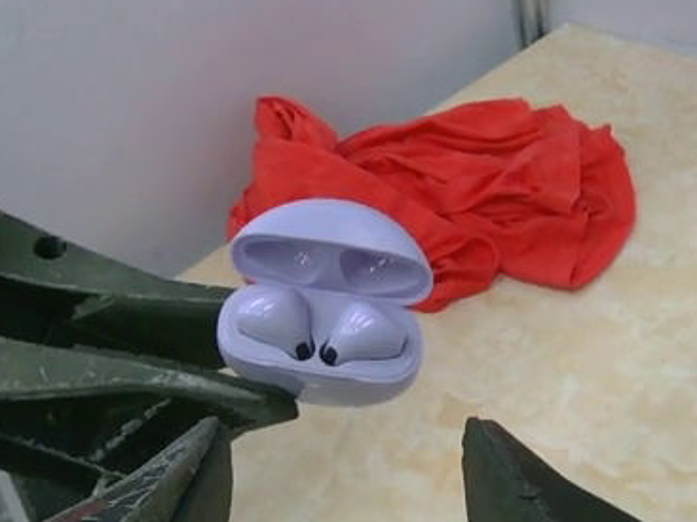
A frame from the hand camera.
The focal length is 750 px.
**Which object, the point at column 375, row 122 or the point at column 314, row 175, has more distance to the camera?**
the point at column 375, row 122

**Is the point at column 145, row 223 set back farther from the camera than the point at column 525, row 365?**
yep

**Let me know the depth of the point at column 468, row 186.**
roughly 64.2 cm

**Is it the case that the point at column 335, row 223 lies farther from the camera than the point at column 485, row 335?**
nope

**Measure the point at column 468, row 186 to the point at column 145, row 223, straight line.**
roughly 31.3 cm

